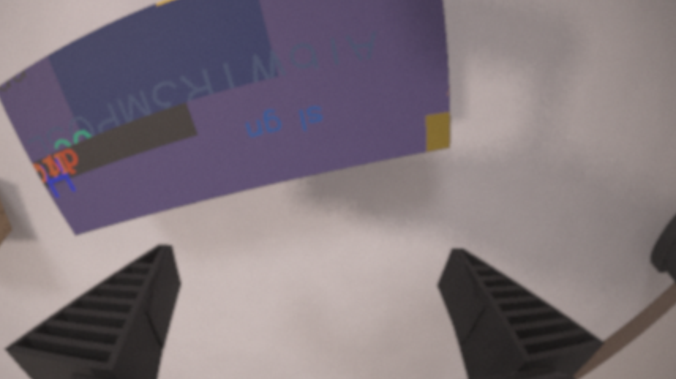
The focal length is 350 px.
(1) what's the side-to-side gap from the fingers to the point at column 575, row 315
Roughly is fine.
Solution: For the point at column 575, row 315: 0.32 m right.
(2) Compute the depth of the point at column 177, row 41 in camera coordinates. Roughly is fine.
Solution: The point at column 177, row 41 sits about 0.09 m away.
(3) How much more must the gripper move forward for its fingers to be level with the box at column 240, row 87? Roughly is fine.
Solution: Approx. 0.03 m.
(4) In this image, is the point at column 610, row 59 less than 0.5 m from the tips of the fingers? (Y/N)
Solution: Y
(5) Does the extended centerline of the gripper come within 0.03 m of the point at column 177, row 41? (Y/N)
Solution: N
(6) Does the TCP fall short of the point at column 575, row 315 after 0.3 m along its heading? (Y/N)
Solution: N
